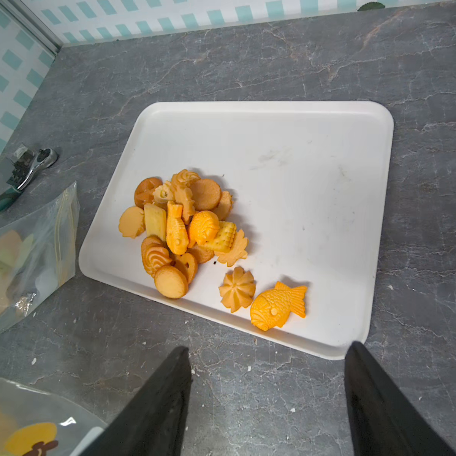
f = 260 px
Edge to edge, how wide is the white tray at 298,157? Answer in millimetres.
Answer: Around 279 millimetres.
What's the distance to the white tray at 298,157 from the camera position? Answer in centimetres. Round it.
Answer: Around 33 centimetres.
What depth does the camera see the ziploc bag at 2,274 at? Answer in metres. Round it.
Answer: Around 0.38 metres.
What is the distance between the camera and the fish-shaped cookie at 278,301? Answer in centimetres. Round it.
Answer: Around 26 centimetres.
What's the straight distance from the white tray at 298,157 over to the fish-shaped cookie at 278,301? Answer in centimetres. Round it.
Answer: Around 17 centimetres.
